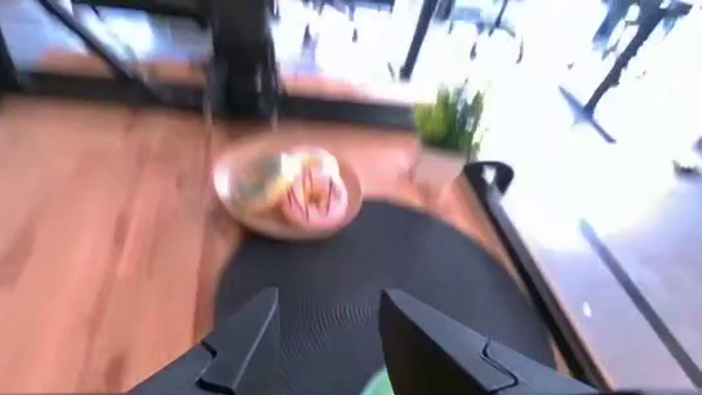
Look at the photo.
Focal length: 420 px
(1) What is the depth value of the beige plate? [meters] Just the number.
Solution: 0.576
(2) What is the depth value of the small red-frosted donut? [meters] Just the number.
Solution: 0.512
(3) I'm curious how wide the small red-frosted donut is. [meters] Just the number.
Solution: 0.074
